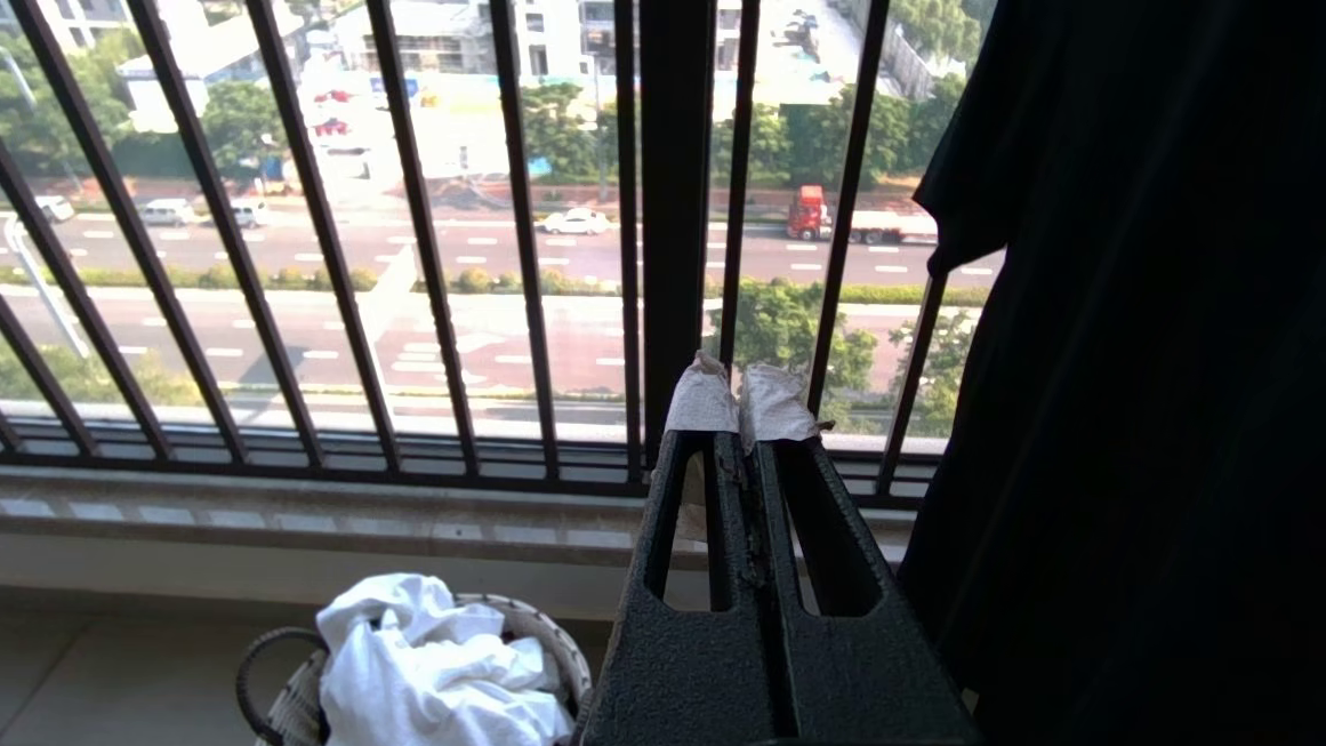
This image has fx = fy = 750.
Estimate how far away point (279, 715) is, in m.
0.893
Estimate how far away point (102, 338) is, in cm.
107.7
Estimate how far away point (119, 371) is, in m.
1.111
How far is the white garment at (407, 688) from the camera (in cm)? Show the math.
Real size ≈ 25.4 cm
Edge pixels: (321, 688), (541, 690)
Apparent size = sqrt((541 - 321)^2 + (690 - 688)^2) = 220 px
Depth = focal length * real size / apparent size = 750 * 25.4 / 220 = 86.6 cm
